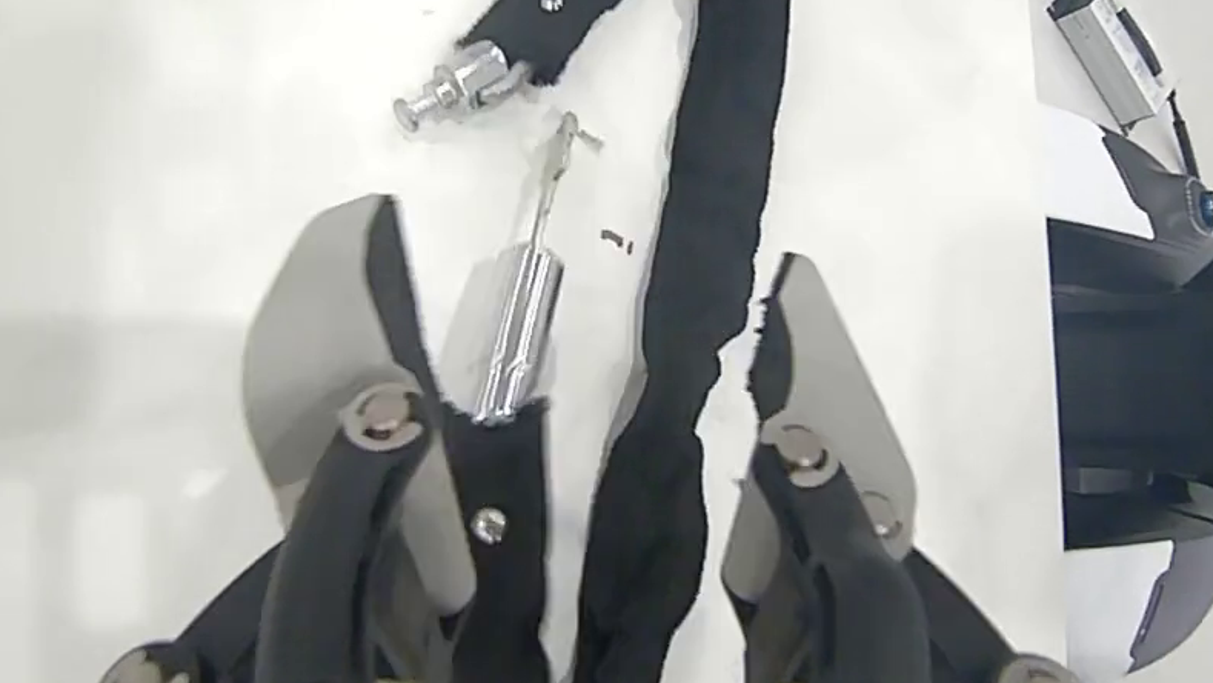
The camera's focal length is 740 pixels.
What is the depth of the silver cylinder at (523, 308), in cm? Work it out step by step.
Actual size ≈ 5.2 cm
Edges: (502, 423), (536, 244)
Size in pixels = √((536 − 502)² + (423 − 244)²) = 182 px
Distance = focal length × actual size ÷ size in pixels = 740 × 5.2 ÷ 182 = 21.1 cm
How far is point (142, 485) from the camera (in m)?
0.174
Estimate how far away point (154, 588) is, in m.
0.172
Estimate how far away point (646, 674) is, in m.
0.204
